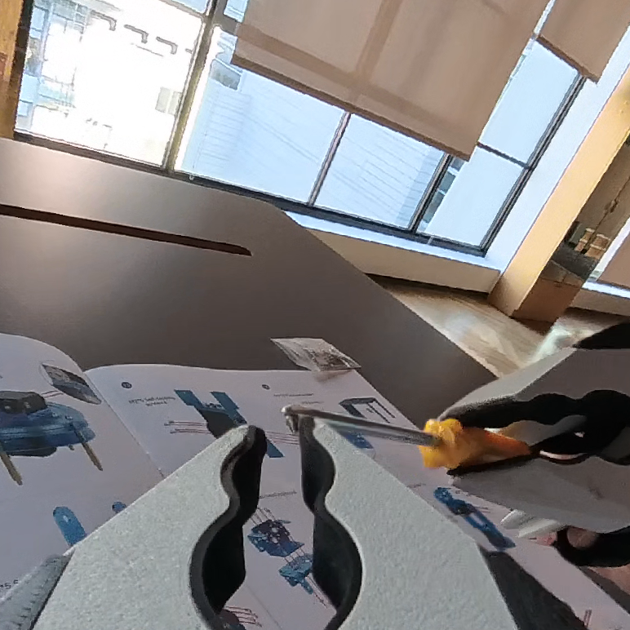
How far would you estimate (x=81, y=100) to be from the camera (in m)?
3.83

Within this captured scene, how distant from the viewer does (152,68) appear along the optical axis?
13.097 feet

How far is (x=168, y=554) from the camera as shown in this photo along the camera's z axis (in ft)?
0.29

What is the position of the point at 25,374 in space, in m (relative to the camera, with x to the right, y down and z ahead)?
(-0.121, 0.028, 0.274)

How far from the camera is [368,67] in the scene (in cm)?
460.8

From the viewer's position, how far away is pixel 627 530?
0.727 feet

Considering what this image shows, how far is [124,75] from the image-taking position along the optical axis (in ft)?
12.87

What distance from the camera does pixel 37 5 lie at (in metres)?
3.54

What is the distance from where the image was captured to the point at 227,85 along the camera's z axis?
4301mm

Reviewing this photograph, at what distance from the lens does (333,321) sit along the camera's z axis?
558mm
